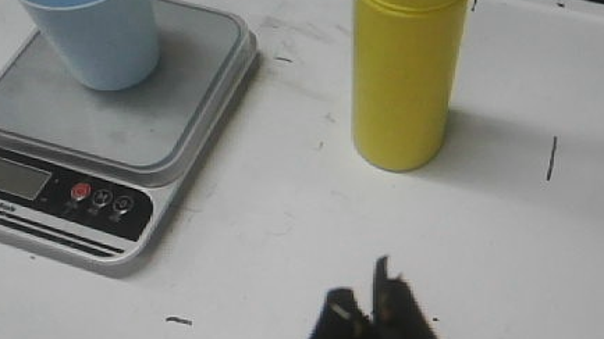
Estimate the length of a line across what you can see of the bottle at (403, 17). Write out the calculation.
Physical span ~ 5.8 cm
Endpoints: (353, 17), (463, 18)
Span in pixels = sqrt((463 - 353)**2 + (18 - 17)**2) = 110 px
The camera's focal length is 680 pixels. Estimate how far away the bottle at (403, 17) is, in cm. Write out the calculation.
Distance from the camera = focal length * physical span / span in pixels = 680 * 5.8 / 110 = 35.9 cm
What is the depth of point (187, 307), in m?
0.400
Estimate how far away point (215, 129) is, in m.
0.476
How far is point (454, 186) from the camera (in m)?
0.452
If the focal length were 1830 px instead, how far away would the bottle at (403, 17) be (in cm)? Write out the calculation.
Distance from the camera = focal length * physical span / span in pixels = 1830 * 5.8 / 110 = 96.5 cm
